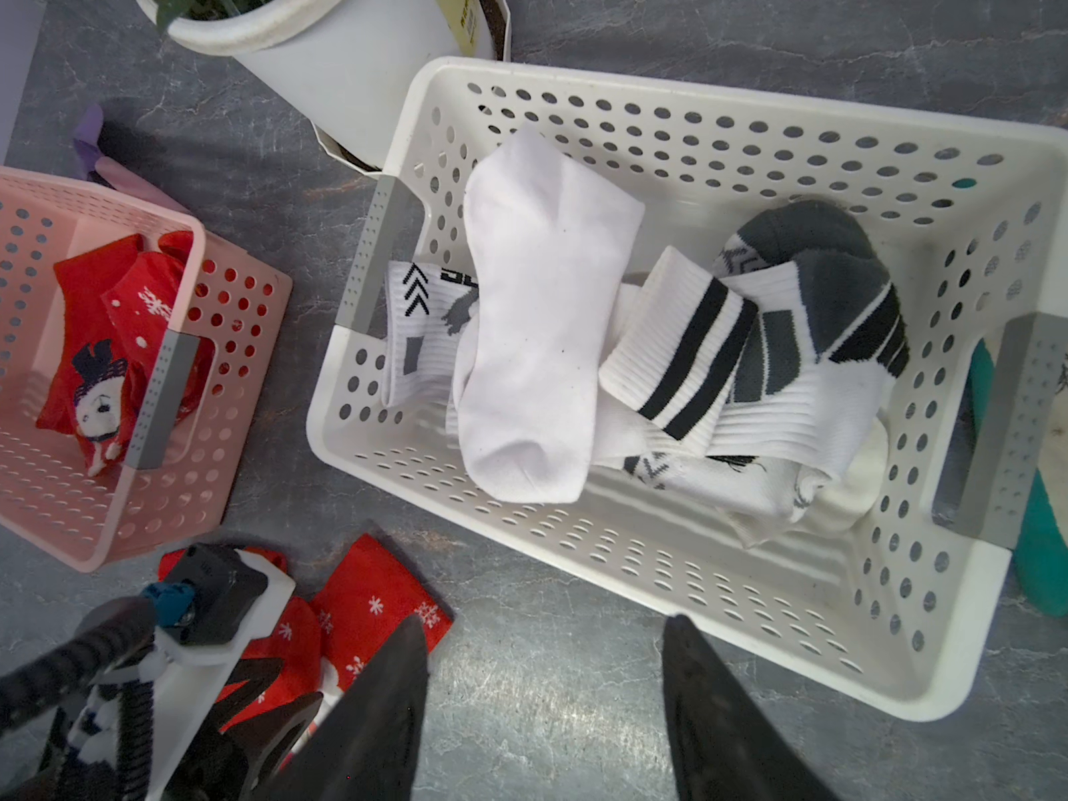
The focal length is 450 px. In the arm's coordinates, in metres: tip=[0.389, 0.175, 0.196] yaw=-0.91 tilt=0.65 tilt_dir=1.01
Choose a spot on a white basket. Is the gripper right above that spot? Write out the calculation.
White basket: at (971, 198)
Where the gripper would land: (611, 538)
Offset right in the image ≈ 0.162 m
Offset up in the image ≈ 0.144 m
Image right, in the arm's axes = (cos(yaw), sin(yaw)) = (cos(-0.91), sin(-0.91)) = (0.614, -0.790)
Image up, in the arm's axes = (-sin(yaw), cos(yaw)) = (0.790, 0.614)
Move = offset right × image right + offset up × image up = 0.162 × (0.614, -0.790) + 0.144 × (0.790, 0.614) = (0.213, -0.040) m
Target = tip + move = (0.389, 0.175) + (0.213, -0.040) = (0.602, 0.135) m
Distance to move = √(0.213² + (-0.040)²) = 0.217 m
Lined up (within 0.02 m)? 0.217 ≥ 0.02, so no
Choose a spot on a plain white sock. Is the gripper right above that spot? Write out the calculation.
Plain white sock: at (553, 223)
Where the gripper would land: (611, 538)
Offset right in the image ≈ -0.022 m
Offset up in the image ≈ 0.145 m
Image right, in the arm's axes = (cos(yaw), sin(yaw)) = (cos(-0.91), sin(-0.91)) = (0.614, -0.790)
Image up, in the arm's axes = (-sin(yaw), cos(yaw)) = (0.790, 0.614)
Move = offset right × image right + offset up × image up = -0.022 × (0.614, -0.790) + 0.145 × (0.790, 0.614) = (0.101, 0.106) m
Target = tip + move = (0.389, 0.175) + (0.101, 0.106) = (0.490, 0.281) m
Distance to move = √(0.101² + 0.106²) = 0.146 m
Lined up (within 0.02 m)? 0.146 ≥ 0.02, so no
